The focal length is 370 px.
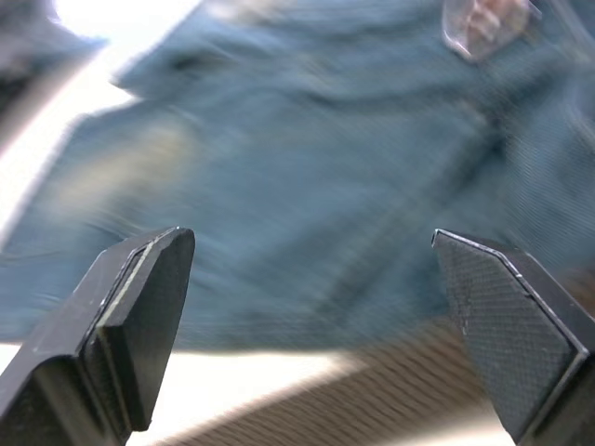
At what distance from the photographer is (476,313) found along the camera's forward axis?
8.4 centimetres

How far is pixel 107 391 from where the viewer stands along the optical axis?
2.51 inches

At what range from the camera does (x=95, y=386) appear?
61 millimetres

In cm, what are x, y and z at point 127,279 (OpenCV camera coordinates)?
(-3.1, 1.0, 6.6)

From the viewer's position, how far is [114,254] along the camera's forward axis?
7.6 centimetres

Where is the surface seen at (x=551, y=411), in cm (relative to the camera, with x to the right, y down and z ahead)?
(4.5, 3.4, 6.4)

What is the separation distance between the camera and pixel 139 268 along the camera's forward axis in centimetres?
6.9

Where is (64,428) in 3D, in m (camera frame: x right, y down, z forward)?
(-0.040, 0.036, 0.063)

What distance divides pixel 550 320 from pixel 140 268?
7.4 centimetres

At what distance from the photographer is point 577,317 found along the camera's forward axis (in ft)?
0.21

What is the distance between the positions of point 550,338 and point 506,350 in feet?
0.04

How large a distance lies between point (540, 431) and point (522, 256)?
3.3 centimetres

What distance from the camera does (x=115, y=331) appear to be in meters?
0.06

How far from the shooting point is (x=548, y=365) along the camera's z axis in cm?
6.2

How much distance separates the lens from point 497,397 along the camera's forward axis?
3.01 inches

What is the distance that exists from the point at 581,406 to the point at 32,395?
0.09 meters

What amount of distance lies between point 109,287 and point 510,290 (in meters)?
0.08

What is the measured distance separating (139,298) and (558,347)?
7.3cm
